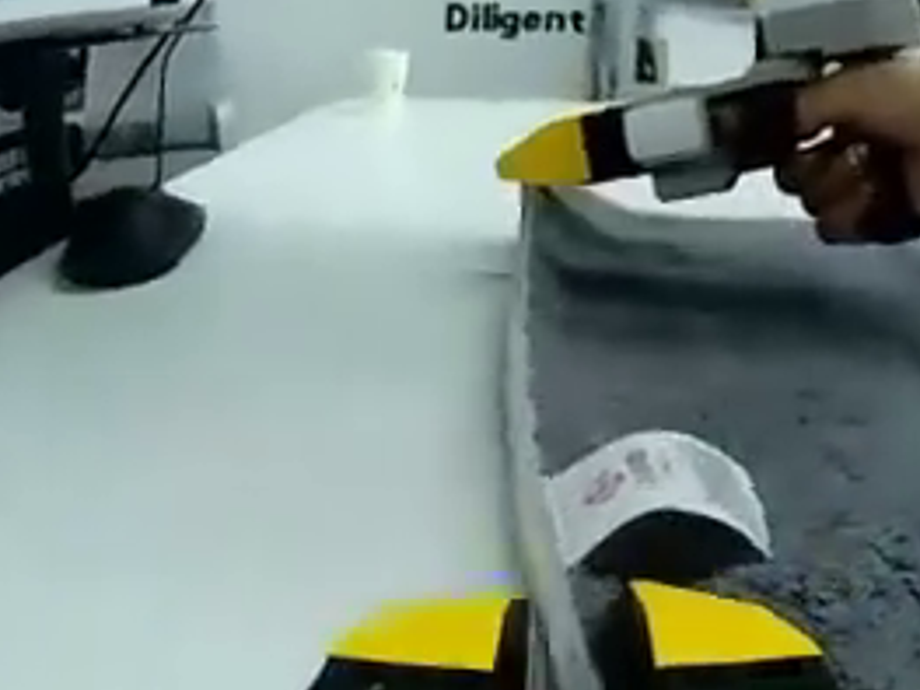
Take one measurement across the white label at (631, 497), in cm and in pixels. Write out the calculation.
True size ≈ 4.0 cm
Edge pixels: (551, 502), (753, 491)
Size in pixels = √((753 − 551)² + (502 − 491)²) = 202 px
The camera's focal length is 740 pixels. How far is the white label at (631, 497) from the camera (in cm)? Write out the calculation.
Distance = focal length × true size ÷ size in pixels = 740 × 4.0 ÷ 202 = 14.7 cm
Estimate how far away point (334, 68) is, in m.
2.918
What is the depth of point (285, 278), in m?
0.320
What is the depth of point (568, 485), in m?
0.144
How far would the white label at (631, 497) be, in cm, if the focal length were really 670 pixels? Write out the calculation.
Distance = focal length × true size ÷ size in pixels = 670 × 4.0 ÷ 202 = 13.3 cm
